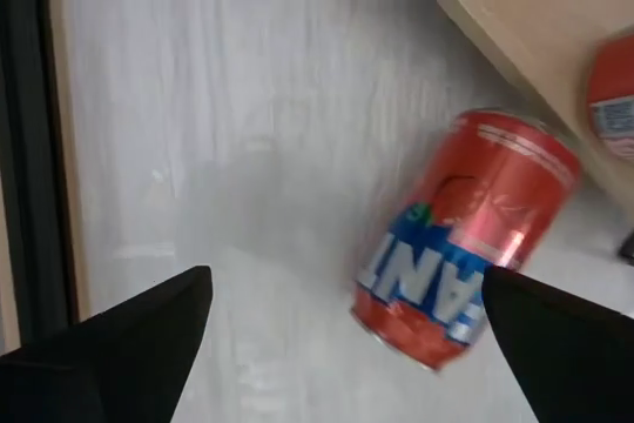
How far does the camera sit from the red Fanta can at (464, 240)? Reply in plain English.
The red Fanta can at (464, 240) sits about 16.5 cm away.
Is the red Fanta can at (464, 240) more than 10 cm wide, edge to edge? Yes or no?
no
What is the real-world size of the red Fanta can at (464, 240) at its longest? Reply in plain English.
Estimated 11.5 cm.
